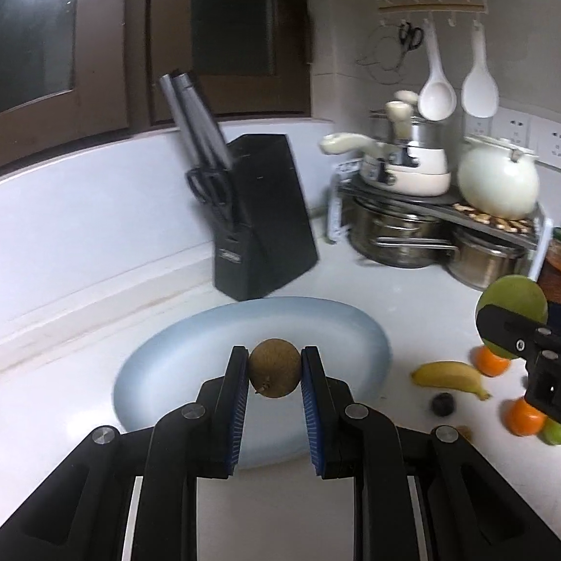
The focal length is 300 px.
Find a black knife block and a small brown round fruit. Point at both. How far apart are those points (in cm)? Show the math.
Black knife block: at (271, 246), depth ≈ 42.1 cm
Small brown round fruit: at (273, 362), depth ≈ 11.2 cm
Gap in the image plane ≈ 7.8 cm
Depth gap = 42.1 - 11.2 = 30.9 cm
Total distance = √(gap in the image plane² + depth gap²) = √(7.8² + 30.9²) = 31.9 cm
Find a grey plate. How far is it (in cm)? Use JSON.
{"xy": [162, 375], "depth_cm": 31.3}
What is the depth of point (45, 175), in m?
0.278
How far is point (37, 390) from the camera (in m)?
0.277
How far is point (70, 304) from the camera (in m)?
0.359
